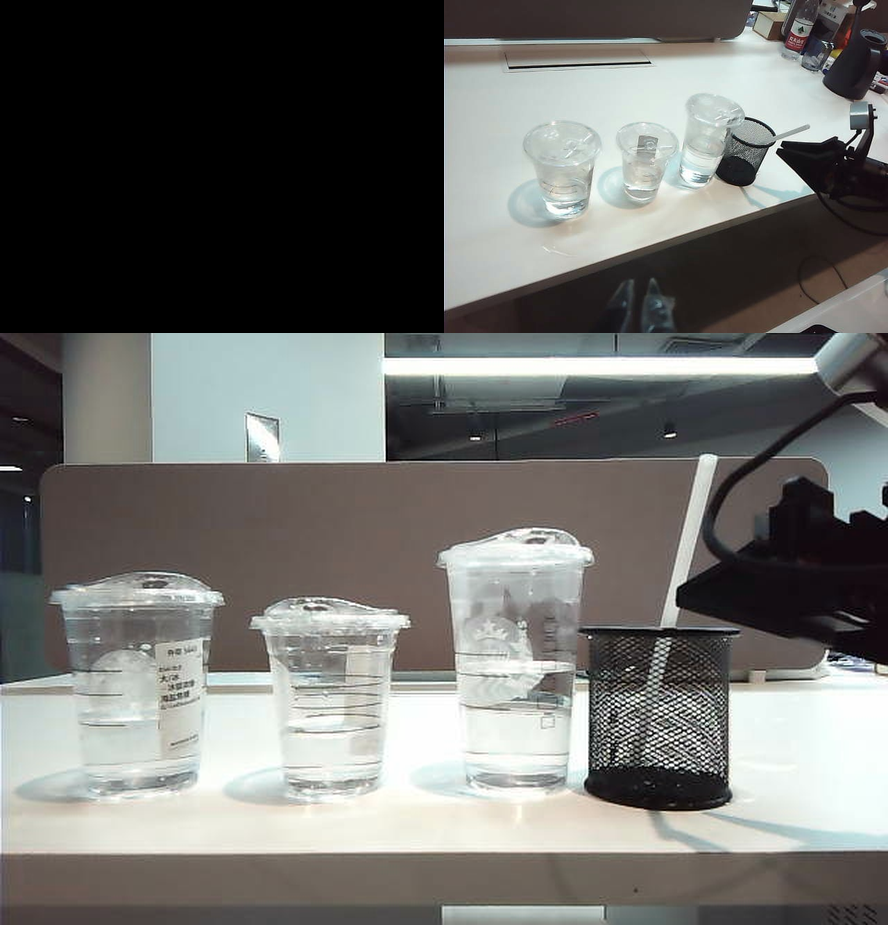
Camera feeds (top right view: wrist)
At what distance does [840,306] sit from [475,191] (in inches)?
22.09

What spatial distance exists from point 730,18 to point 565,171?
93.0 centimetres

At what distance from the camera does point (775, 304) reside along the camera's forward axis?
122.4 centimetres

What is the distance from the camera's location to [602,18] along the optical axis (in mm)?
904

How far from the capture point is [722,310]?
117.0 centimetres

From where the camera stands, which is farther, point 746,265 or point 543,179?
point 746,265

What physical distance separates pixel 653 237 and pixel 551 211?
6.08 inches

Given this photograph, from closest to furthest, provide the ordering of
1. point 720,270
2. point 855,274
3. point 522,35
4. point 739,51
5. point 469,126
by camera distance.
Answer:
point 469,126, point 522,35, point 739,51, point 720,270, point 855,274

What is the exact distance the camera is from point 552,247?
0.437 m

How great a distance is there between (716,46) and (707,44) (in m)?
0.038

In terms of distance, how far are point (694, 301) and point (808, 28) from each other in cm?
104.8

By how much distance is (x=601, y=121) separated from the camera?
670 millimetres

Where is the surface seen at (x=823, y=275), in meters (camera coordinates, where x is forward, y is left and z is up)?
(1.367, -0.652, -0.466)

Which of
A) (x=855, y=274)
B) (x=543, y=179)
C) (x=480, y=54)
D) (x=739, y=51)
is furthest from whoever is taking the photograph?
(x=855, y=274)

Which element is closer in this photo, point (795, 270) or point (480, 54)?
point (480, 54)

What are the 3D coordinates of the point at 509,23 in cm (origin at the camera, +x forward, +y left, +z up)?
(80.6, 41.4, 36.7)

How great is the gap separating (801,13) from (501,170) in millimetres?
1050

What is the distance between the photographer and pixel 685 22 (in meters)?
1.028

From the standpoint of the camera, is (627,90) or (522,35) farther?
(522,35)

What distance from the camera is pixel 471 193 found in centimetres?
47.8

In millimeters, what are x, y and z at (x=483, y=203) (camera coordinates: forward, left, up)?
(469, 278, -54)

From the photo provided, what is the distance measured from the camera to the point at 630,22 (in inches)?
37.37

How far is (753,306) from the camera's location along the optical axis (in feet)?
3.954
